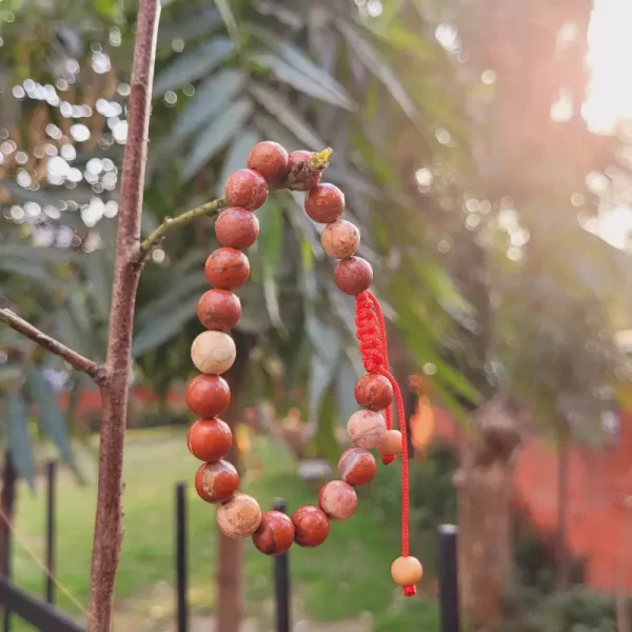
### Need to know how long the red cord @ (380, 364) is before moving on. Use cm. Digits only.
5.8

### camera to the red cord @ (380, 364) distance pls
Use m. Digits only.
0.193

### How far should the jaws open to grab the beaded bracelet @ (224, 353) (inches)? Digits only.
1.4

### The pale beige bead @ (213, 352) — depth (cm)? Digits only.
17.9

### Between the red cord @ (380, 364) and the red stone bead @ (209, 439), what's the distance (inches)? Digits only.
1.5

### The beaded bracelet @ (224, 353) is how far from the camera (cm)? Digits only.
18.0

